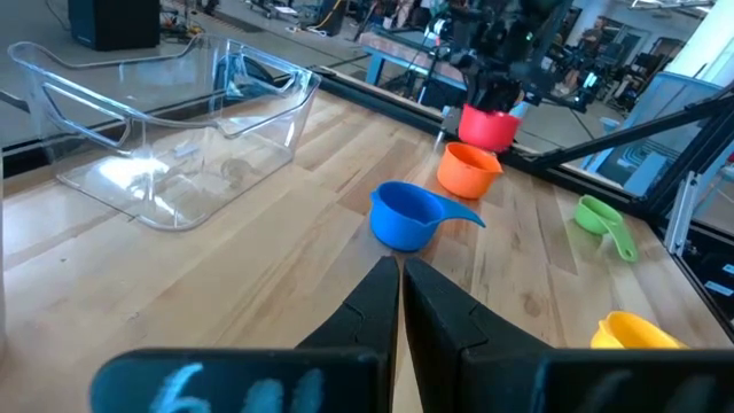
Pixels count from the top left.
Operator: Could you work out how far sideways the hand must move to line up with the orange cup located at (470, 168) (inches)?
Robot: To line the gripper up with the orange cup located at (470, 168), it needs to move 4.9 inches right.
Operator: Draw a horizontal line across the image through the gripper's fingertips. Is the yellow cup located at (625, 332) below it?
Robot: Yes.
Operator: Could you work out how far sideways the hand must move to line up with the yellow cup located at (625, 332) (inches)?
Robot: To line the gripper up with the yellow cup located at (625, 332), it needs to move 8.9 inches right.
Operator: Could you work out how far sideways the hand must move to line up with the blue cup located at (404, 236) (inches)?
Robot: To line the gripper up with the blue cup located at (404, 236), it needs to move 0.9 inches right.
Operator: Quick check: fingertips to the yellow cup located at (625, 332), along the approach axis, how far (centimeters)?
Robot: The approach depth from the fingertips to the yellow cup located at (625, 332) is about 18.6 centimeters.
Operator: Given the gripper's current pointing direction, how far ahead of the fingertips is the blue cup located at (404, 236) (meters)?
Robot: The forward offset of the blue cup located at (404, 236) from the gripper's fingertips along the gripper's axis is 0.248 meters.
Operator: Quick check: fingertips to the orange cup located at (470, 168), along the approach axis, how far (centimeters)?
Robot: The axial distance from the jaws to the orange cup located at (470, 168) is 39.7 centimeters.
